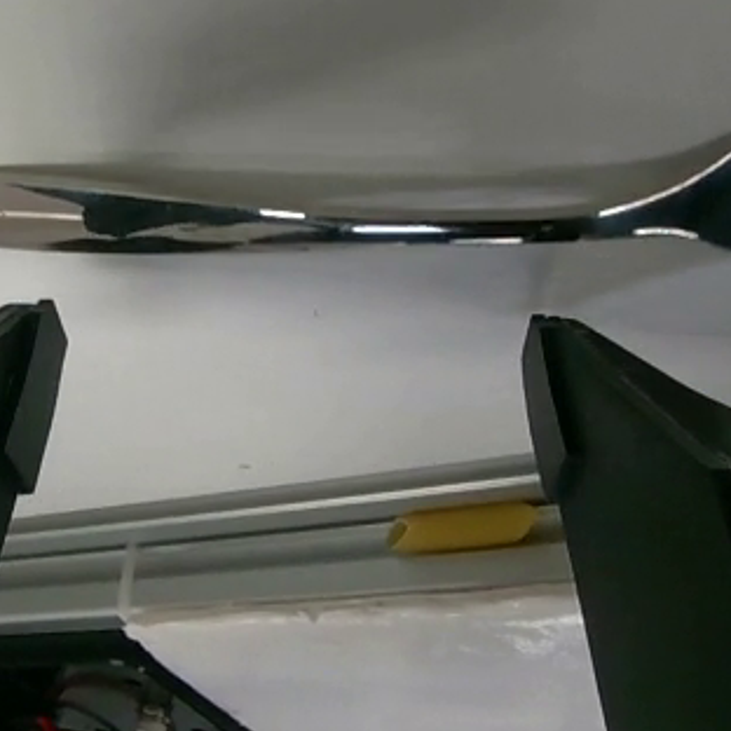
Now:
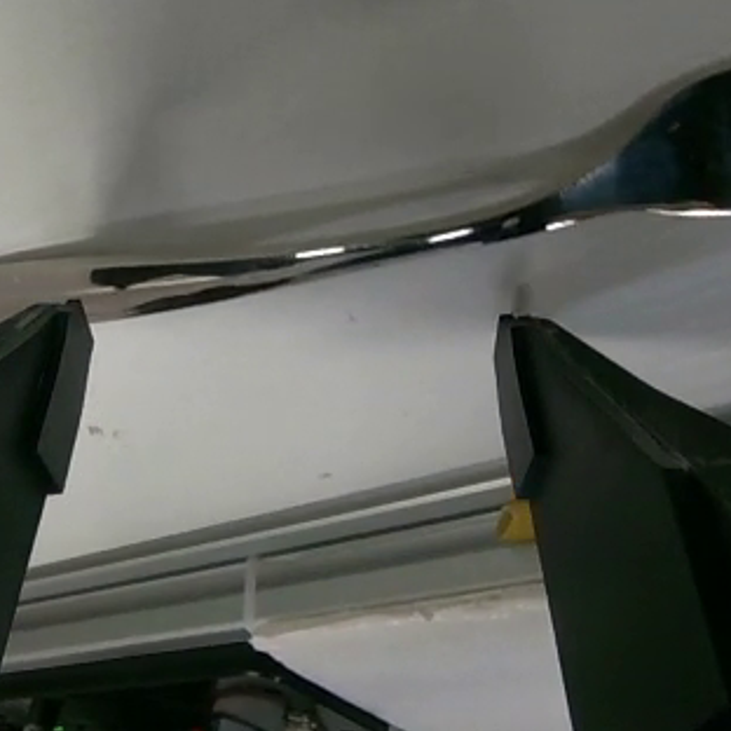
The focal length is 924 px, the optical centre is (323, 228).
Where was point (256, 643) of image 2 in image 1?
[130, 631]
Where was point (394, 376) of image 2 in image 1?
[343, 375]
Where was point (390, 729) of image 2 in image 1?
[240, 730]
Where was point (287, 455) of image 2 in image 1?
[212, 442]
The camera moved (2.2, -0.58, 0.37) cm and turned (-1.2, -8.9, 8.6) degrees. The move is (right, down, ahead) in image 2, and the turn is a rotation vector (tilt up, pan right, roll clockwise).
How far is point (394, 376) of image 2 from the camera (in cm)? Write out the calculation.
Same point in image 1: (343, 375)
Lens distortion: small
With the camera's turn undone = (343, 375) rotated by (1.2, 8.9, -8.6) degrees = (508, 342)
Shift in x = 508 - 394 = 114 px
Pixels from centre = 508 - 323 = 185 px
Depth = (focal length * move right - pixels from centre * move ahead) / shift = (924 * 2.2 - 185 * 0.37) / 114 = (2032.8 - 68.45) / 114 = 1964.35 / 114 = 17.2 cm
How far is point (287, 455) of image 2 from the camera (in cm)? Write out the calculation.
Same point in image 1: (212, 442)
Lens distortion: small
With the camera's turn undone = (212, 442) rotated by (1.2, 8.9, -8.6) degrees = (387, 424)
Shift in x = 387 - 287 = 100 px
Pixels from centre = 387 - 323 = 64 px
Depth = (focal length * move right - pixels from centre * move ahead) / shift = (924 * 2.2 - 64 * 0.37) / 100 = (2032.8 - 23.68) / 100 = 2009.12 / 100 = 20.1 cm
